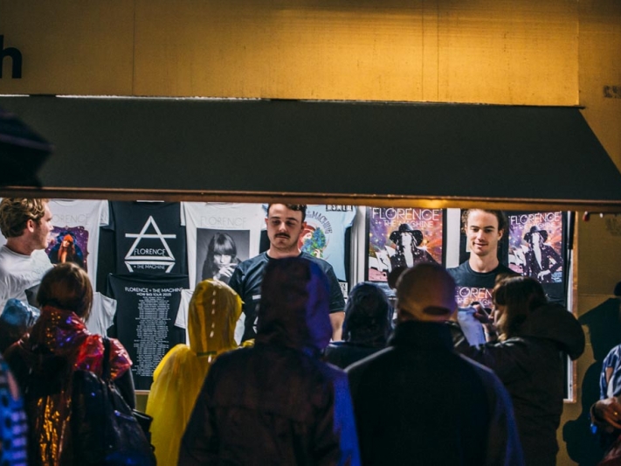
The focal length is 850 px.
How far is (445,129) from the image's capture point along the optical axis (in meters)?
6.23

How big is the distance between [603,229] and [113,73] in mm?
4102

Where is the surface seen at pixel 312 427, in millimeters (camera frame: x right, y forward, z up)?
(7, 3514, -799)

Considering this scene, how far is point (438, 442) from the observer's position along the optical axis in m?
3.69

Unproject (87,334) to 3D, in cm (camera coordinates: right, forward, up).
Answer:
(-124, 473, -56)

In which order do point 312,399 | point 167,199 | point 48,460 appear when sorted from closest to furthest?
point 312,399
point 48,460
point 167,199

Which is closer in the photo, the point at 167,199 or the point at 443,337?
the point at 443,337

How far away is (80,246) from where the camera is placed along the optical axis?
686 cm

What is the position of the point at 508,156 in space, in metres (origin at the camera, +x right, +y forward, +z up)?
(1.39, 5.99, 0.54)

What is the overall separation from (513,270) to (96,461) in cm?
370

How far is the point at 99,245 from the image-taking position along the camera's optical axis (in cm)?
686

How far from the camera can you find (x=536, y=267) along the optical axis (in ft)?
22.5

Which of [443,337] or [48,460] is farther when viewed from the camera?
[48,460]

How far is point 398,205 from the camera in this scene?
18.9 ft

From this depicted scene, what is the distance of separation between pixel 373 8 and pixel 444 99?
0.91m

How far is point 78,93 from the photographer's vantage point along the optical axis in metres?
6.60

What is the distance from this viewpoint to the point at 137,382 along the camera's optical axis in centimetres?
687

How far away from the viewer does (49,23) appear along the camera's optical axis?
21.8 ft

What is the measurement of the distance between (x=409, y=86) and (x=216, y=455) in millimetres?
3916

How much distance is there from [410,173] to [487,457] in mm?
2426

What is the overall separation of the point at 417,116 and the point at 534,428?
98.7 inches

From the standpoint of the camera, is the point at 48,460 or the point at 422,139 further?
the point at 422,139

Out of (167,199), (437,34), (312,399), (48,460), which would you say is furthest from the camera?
(437,34)
